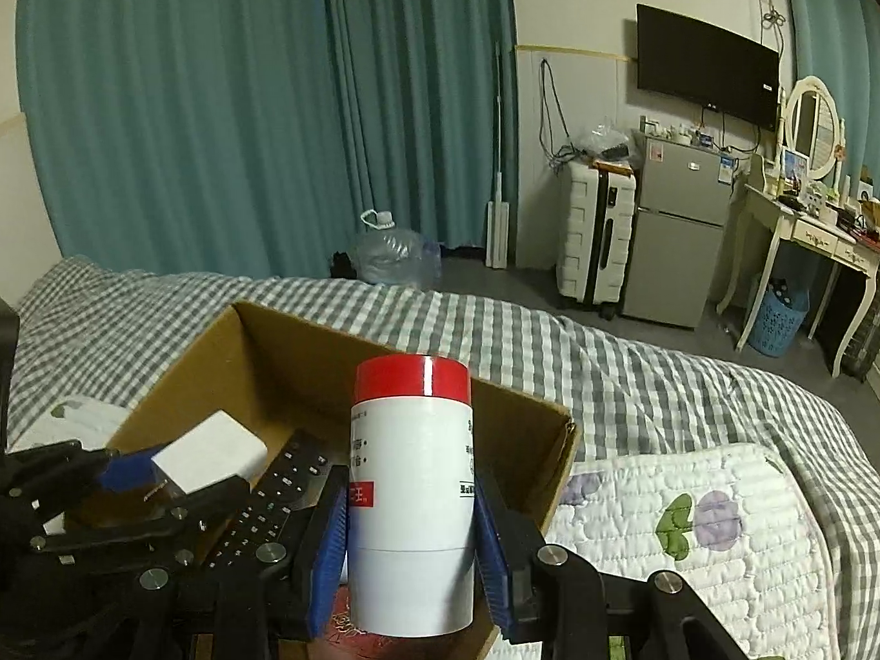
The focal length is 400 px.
<question>Counting objects from the left edge of the photo, would the white block at pixel (x=219, y=449) be counted before the red-capped white bottle at pixel (x=413, y=490)?</question>
<answer>yes</answer>
<question>Suppose the white block at pixel (x=219, y=449) is dragged straight away from the red-capped white bottle at pixel (x=413, y=490). Which way does it move in the camera's view, left or right?</question>
<answer>left</answer>
<question>Would the red-capped white bottle at pixel (x=413, y=490) need a longer hook than the white block at pixel (x=219, y=449) to pull it in to the camera?</question>
<answer>no</answer>
<question>At a constant speed, which of the white block at pixel (x=219, y=449) or the red-capped white bottle at pixel (x=413, y=490) would the camera reach later if heading straight for it?</question>
<answer>the white block</answer>
